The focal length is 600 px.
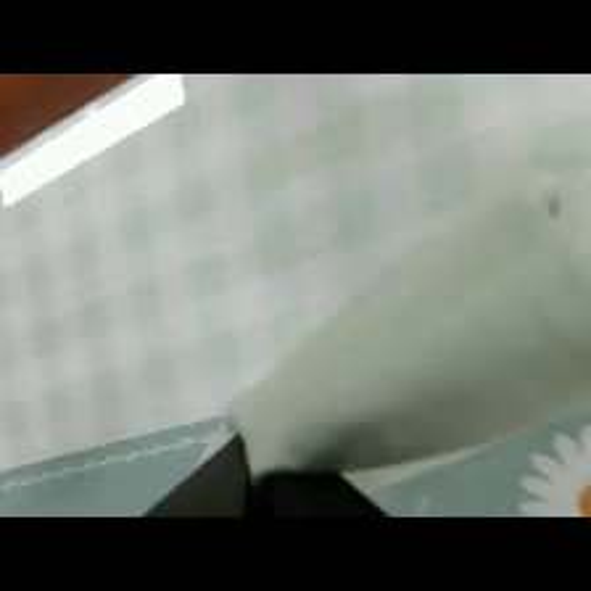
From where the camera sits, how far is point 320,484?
0.486 ft

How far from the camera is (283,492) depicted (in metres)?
0.154

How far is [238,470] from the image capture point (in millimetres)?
159

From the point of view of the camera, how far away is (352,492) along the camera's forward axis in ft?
0.469

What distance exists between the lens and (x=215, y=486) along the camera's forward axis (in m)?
0.146
